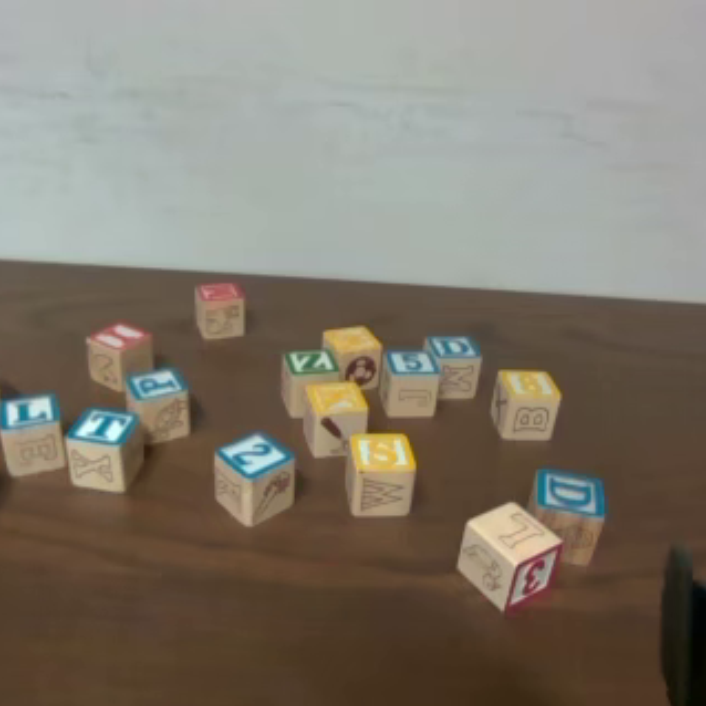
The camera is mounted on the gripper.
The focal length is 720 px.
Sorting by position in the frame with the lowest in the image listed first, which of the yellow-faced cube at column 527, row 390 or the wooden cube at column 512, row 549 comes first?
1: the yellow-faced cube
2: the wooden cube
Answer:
2: the wooden cube
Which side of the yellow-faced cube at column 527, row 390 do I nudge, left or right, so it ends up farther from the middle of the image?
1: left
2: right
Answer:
1: left
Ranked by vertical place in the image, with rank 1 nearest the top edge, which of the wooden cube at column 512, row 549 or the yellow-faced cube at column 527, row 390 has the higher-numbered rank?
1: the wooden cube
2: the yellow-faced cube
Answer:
1: the wooden cube
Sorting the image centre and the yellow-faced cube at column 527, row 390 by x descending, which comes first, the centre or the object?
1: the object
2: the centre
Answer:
1: the object
